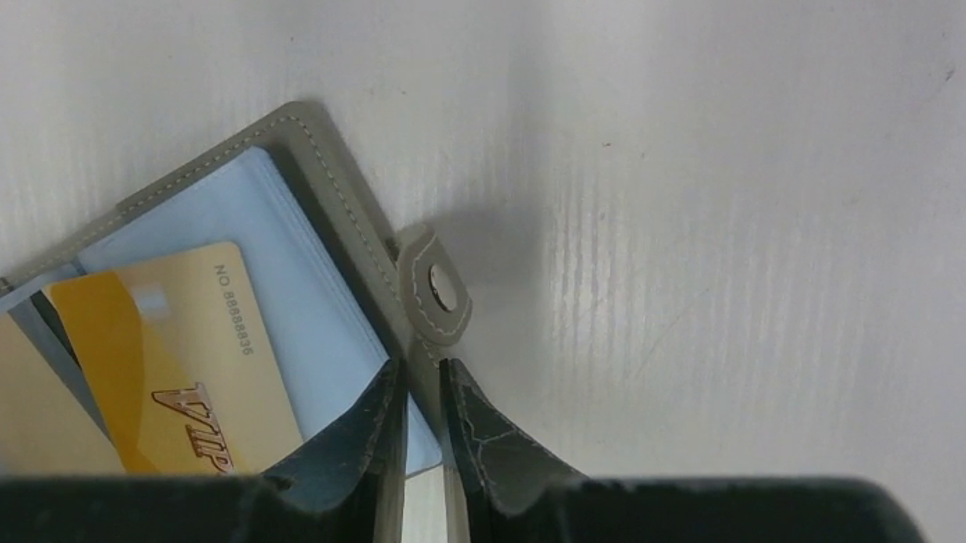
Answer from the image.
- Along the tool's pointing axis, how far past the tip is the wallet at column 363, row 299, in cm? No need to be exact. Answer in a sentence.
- The axial distance from the jaws to the wallet at column 363, row 299 is 2 cm.
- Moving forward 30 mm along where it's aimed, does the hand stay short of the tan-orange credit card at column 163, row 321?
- nope
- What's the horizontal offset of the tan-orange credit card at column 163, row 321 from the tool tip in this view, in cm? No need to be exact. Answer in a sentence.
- Measured left/right from the fingertips, the tan-orange credit card at column 163, row 321 sits 7 cm to the left.
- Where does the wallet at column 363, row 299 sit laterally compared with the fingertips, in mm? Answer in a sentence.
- Measured left/right from the fingertips, the wallet at column 363, row 299 sits 16 mm to the left.
